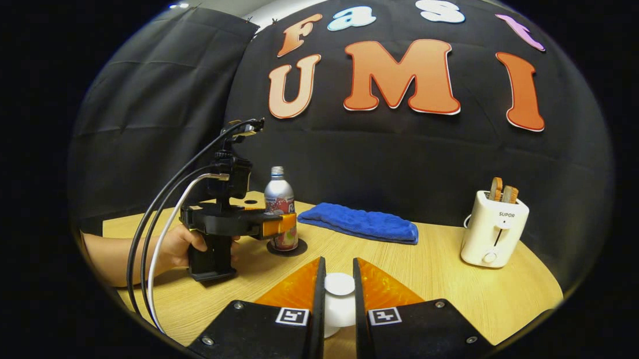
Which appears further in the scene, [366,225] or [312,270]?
[366,225]

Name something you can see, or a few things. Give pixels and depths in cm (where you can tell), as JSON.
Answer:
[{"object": "cream toaster", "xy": [494, 228]}, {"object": "folded blue cloth", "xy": [358, 222], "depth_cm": 47.8}, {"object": "white teacup lid", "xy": [339, 285], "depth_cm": 10.7}]

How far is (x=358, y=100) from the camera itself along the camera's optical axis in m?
0.528

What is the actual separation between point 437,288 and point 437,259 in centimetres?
11.1

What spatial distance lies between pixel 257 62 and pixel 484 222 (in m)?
1.176

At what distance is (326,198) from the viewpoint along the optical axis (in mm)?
664

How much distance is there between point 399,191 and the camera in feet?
1.707

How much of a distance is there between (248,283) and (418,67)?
0.713 meters

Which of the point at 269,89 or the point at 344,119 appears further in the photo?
the point at 269,89

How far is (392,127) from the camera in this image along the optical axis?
48.8cm

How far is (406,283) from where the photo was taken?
10.10 inches

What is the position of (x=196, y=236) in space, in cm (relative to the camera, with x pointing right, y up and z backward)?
(-17.1, -8.7, -20.2)

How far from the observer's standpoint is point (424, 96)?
40.1 centimetres

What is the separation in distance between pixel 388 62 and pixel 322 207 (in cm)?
57.9

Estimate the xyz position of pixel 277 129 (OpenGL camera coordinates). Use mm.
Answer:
(-178, 233, -727)

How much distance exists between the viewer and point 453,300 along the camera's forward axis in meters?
0.174

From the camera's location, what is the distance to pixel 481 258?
0.744 feet

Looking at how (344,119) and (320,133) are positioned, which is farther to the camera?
(320,133)
